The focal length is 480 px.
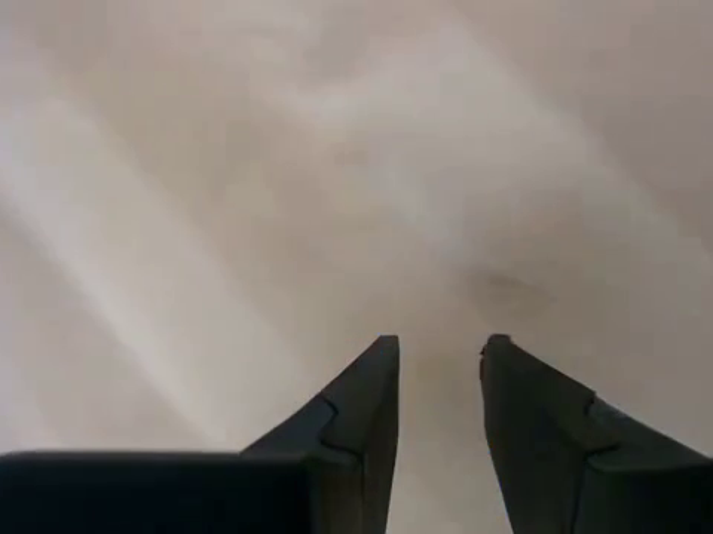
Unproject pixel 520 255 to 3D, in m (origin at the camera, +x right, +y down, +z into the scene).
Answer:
(0.044, -0.003, 0.124)

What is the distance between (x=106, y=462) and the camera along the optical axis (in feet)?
0.118

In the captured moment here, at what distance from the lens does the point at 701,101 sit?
107 mm

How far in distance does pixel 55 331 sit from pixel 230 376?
0.248 ft

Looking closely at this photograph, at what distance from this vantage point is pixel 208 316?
0.160 meters

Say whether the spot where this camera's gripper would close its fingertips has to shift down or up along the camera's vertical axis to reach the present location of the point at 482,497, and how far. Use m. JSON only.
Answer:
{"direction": "down", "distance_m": 0.045}

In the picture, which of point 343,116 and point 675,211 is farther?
point 343,116

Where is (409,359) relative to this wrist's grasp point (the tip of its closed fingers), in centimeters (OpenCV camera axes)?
(-0.4, 0.7, 2.8)

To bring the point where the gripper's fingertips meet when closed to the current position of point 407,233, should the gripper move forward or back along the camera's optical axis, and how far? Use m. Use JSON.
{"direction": "forward", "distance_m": 0.027}

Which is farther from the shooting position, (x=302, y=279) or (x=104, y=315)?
(x=104, y=315)

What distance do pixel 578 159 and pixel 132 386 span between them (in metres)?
0.160

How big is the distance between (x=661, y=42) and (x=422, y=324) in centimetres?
9.3

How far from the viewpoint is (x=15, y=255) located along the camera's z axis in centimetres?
18.9

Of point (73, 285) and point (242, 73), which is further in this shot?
point (73, 285)

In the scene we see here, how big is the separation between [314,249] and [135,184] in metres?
0.069

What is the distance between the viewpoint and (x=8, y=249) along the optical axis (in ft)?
0.625

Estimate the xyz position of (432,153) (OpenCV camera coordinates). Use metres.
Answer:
(0.021, -0.031, 0.131)

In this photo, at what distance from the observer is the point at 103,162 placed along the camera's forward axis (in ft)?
0.565

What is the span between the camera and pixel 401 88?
133 mm

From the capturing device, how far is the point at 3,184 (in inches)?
7.46

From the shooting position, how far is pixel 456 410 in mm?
131

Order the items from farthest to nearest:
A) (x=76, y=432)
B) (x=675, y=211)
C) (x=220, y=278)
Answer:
(x=76, y=432) → (x=220, y=278) → (x=675, y=211)

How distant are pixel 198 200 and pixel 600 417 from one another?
134 mm

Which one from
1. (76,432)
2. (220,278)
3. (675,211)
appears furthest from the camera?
(76,432)

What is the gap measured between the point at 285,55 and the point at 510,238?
86 mm

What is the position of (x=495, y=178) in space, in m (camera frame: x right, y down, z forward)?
(0.037, -0.024, 0.125)

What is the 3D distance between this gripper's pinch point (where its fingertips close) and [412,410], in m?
0.036
